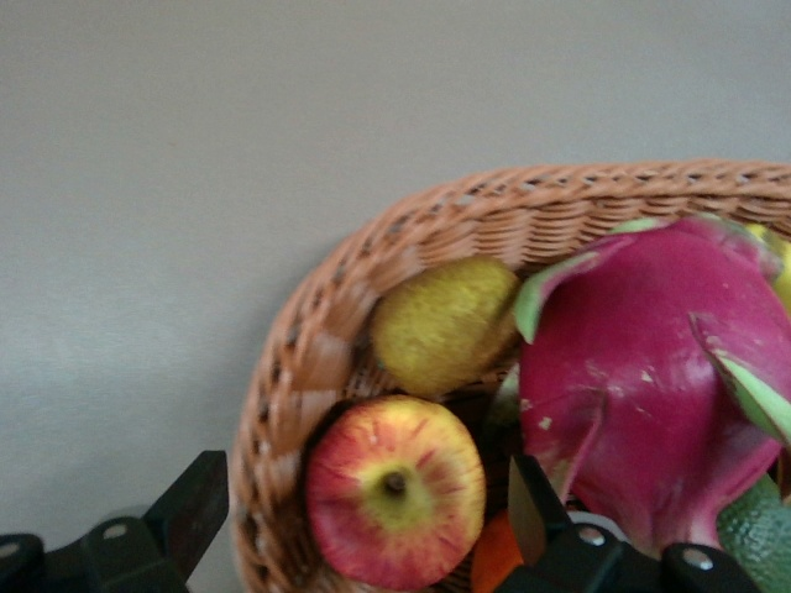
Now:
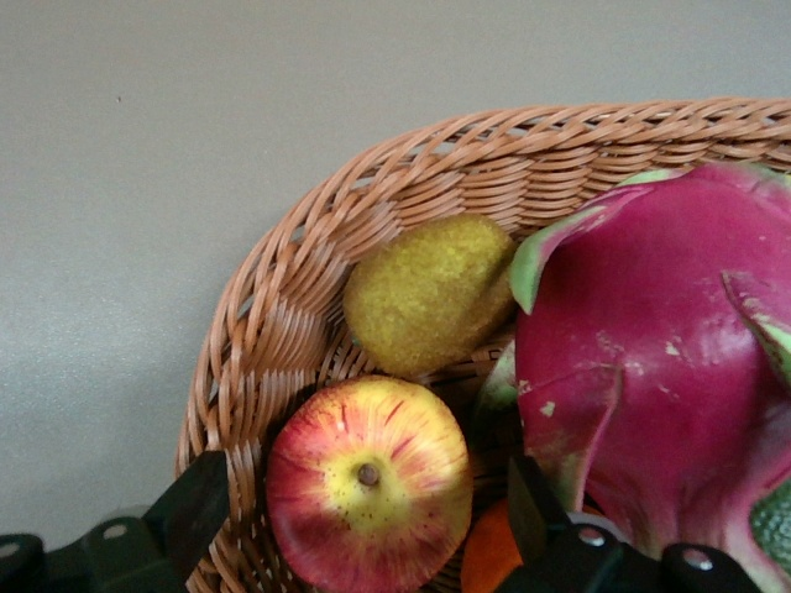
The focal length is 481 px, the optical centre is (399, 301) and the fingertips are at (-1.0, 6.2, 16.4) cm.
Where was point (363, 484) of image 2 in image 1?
[393, 490]
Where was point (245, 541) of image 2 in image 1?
[287, 538]
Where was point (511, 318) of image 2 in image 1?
[516, 345]
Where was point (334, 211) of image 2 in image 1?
[370, 255]
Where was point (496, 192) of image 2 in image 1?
[506, 236]
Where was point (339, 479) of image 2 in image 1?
[372, 485]
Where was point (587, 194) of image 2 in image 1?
[585, 237]
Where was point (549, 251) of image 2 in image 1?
[548, 291]
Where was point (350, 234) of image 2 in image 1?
[381, 273]
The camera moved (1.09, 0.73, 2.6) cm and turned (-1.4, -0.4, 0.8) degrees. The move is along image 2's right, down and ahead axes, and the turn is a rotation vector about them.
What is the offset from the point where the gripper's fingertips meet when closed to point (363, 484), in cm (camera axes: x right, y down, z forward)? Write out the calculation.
Same point in image 1: (393, 490)
Lens distortion: small
With the camera's turn undone = (393, 490) rotated by (1.4, 0.4, -0.8) degrees = (399, 477)
Shift in x = 399 − 363 = 36 px
Pixels from centre = 399 − 399 = 0 px
Depth = (focal length × move right − pixels from centre × move ahead) / shift = (481 × 1.09 − 0 × 2.6) / 36 = (524.29 − 0) / 36 = 524.29 / 36 = 14.6 cm
Right of the camera = (x − centre x) × depth / focal length = (363 − 399) × 14.6 / 481 = -1.1 cm
Down from the camera = (y − centre y) × depth / focal length = (484 − 301) × 14.6 / 481 = 5.6 cm
From the fingertips = (right, down, depth) − fingertips = (-1.1, 5.6, 14.6) − (-1.0, 6.2, 16.4) = (-0.1, -0.6, -1.8) cm
Between the fingers? yes
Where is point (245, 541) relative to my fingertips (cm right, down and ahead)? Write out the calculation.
Same point in image 1: (287, 538)
Lens distortion: small
With the camera's turn undone = (287, 538) rotated by (1.4, 0.4, -0.8) degrees = (295, 525)
Shift in x = 295 − 245 = 50 px
Pixels from centre = 295 − 399 = -104 px
Depth = (focal length × move right − pixels from centre × move ahead) / shift = (481 × 1.09 − (-104) × 2.6) / 50 = (524.29 − (-270.4)) / 50 = 794.69 / 50 = 15.9 cm
Right of the camera = (x − centre x) × depth / focal length = (245 − 399) × 15.9 / 481 = -5.1 cm
Down from the camera = (y − centre y) × depth / focal length = (541 − 301) × 15.9 / 481 = 7.9 cm
From the fingertips = (right, down, depth) − fingertips = (-5.1, 7.9, 15.9) − (-1.0, 6.2, 16.4) = (-4.1, 1.7, -0.5) cm
Between the fingers? maybe
